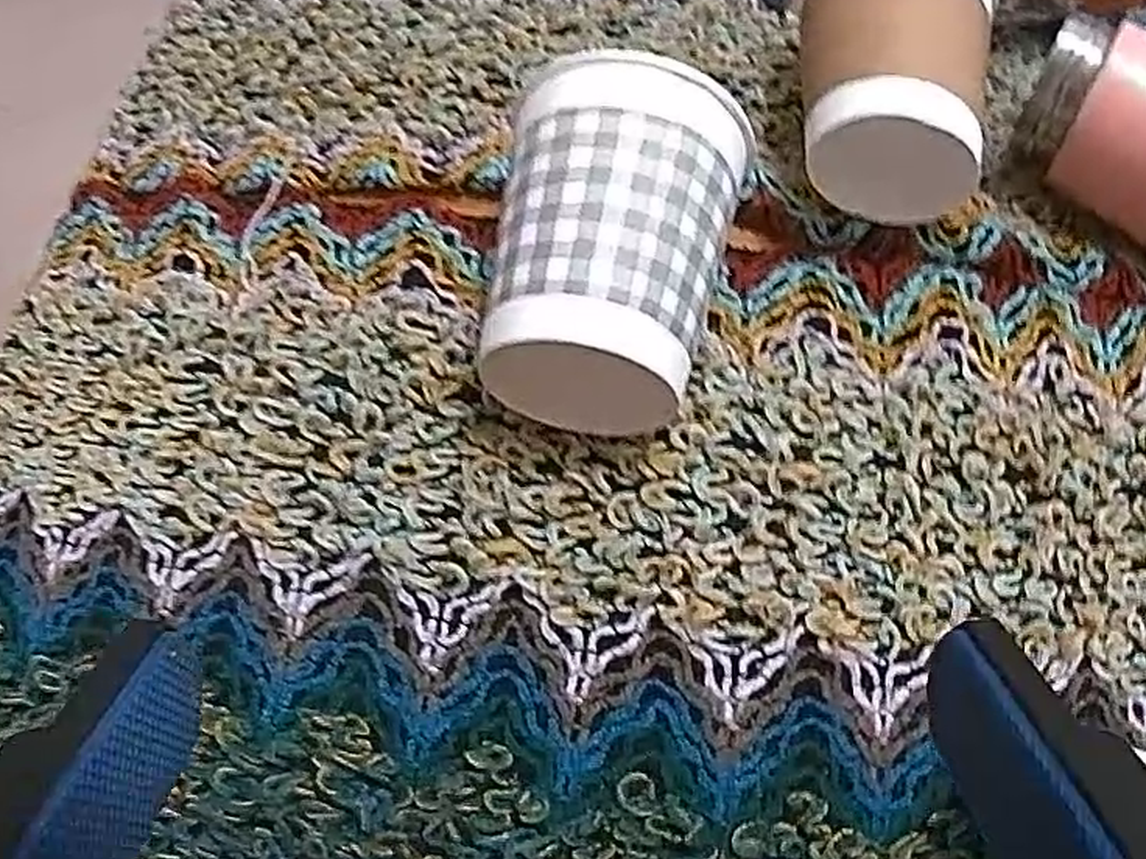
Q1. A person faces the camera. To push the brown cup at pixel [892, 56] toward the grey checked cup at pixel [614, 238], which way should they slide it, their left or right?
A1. right

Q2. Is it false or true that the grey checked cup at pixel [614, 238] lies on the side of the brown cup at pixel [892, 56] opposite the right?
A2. true

